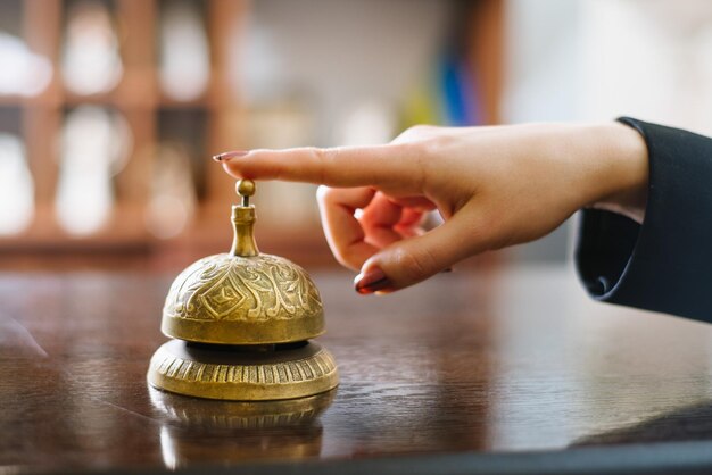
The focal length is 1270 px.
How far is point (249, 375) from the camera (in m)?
0.523
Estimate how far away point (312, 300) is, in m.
0.557
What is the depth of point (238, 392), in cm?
52.1
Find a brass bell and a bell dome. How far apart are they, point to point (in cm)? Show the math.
Brass bell: at (243, 325), depth ≈ 53.0 cm
Bell dome: at (243, 301), depth ≈ 53.3 cm
Difference in the image plane ≈ 1.0 cm
Depth difference = 53.3 - 53.0 = 0.3 cm
Distance = √(difference in the image plane² + depth difference²) = √(1.0² + 0.3²) = 1.0 cm
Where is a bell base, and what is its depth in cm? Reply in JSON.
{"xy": [242, 369], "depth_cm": 52.6}
